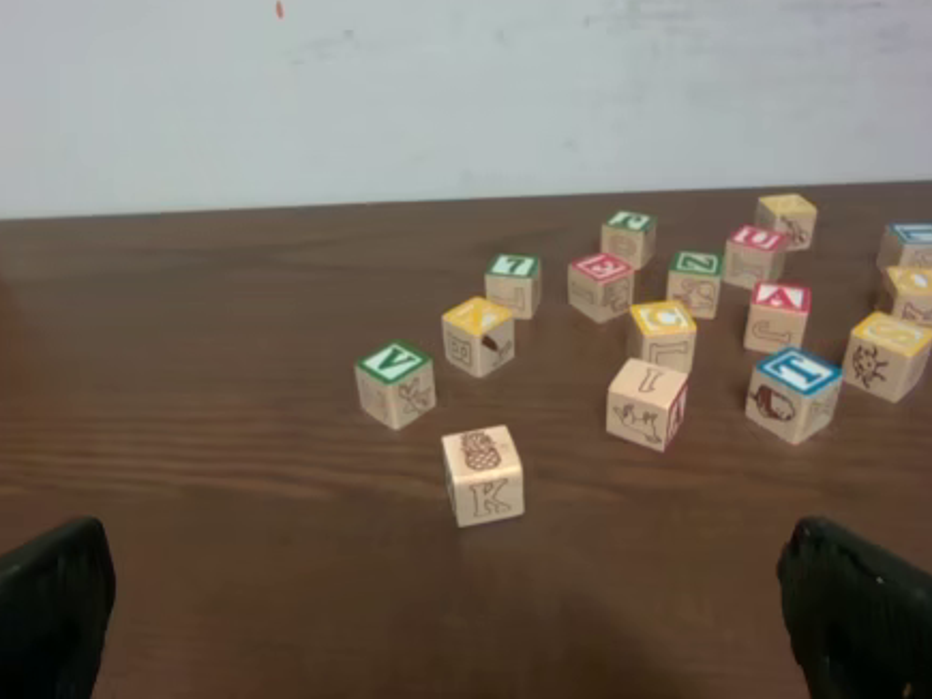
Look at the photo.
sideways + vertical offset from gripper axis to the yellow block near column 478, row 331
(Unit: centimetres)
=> Shift 2.1 cm right and 10.4 cm down.
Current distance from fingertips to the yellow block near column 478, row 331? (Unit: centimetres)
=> Close to 28.9 cm.
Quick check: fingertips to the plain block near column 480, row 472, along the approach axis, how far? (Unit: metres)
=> 0.163 m in the pointing direction.
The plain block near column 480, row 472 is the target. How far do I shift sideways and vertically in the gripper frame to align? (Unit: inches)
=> You'd move 0.7 in right and 4.6 in down.
